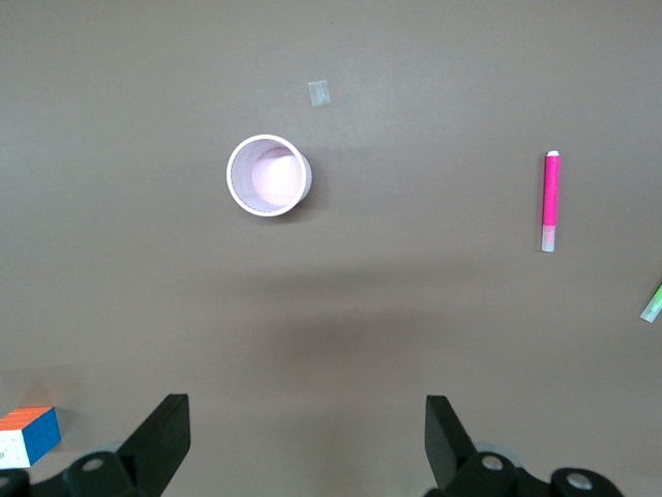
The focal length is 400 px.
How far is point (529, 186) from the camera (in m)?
0.529
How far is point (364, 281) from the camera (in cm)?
56.3
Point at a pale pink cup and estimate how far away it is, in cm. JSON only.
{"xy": [269, 175], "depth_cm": 53.8}
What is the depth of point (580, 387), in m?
0.577
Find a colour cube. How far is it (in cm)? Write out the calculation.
Location: (26, 435)
Edge pixels: (30, 407), (30, 466)
Span in pixels = 466 - 407 = 59 px
Real span ≈ 8.6 cm
Depth = focal length · real span / span in pixels = 400 · 8.6 / 59 = 58.3 cm
